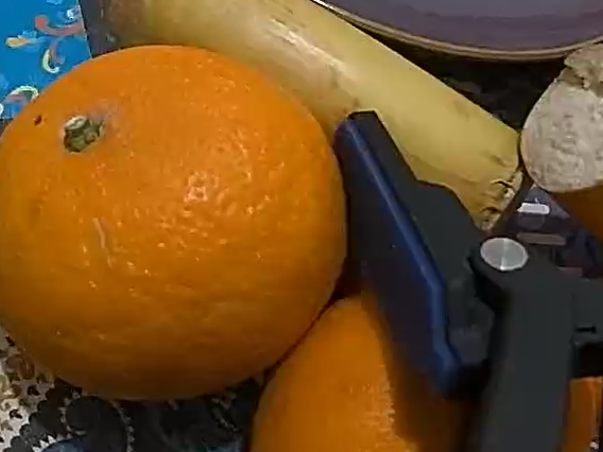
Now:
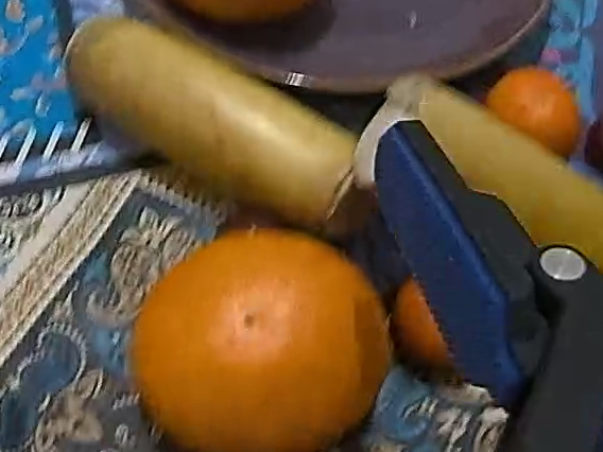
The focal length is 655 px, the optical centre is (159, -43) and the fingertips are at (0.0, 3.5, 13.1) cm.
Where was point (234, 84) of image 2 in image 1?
[348, 39]
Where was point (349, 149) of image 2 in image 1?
[511, 135]
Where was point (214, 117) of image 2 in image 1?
[335, 82]
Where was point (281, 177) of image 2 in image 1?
[432, 164]
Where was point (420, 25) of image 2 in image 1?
out of view
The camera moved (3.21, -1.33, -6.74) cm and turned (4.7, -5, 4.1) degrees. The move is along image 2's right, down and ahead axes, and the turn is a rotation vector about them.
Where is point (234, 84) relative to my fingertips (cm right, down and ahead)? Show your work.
Same point in image 1: (348, 39)
Lens distortion: small
Without the rotation = (348, 39) rotated by (-4.7, 5, -4.1) degrees = (422, 81)
Shift in x = 422 − 234 = 188 px
Pixels from centre = 422 − 159 = 263 px
Depth = (focal length × move right − pixels from centre × move ahead) ÷ shift = (655 × 3.21 − 263 × (-6.74)) ÷ 188 = (2102.55 − (-1772.62)) ÷ 188 = 3875.17 ÷ 188 = 20.6 cm
Right of the camera = (x − centre x) × depth ÷ focal length = (234 − 159) × 20.6 ÷ 655 = 2.4 cm
Down from the camera = (y − centre y) × depth ÷ focal length = (84 − (-43)) × 20.6 ÷ 655 = 4.0 cm
From the fingertips = (right, down, depth) − fingertips = (2.4, 4.0, 20.6) − (0.0, 3.5, 13.1) = (2.4, 0.5, 7.5) cm
Would closing now pinch that exact spot? no
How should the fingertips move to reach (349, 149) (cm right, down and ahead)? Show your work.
Same point in image 1: (511, 135)
Lens distortion: too large to triangulate
Depth ≈ 17.7 cm
Right of the camera ≈ 5.5 cm
Down from the camera ≈ 5.5 cm
From the fingertips = (right, down, depth) − fingertips = (5.5, 5.5, 17.7) − (0.0, 3.5, 13.1) = (5.5, 2.0, 4.6) cm
Would closing now pinch that exact spot? no
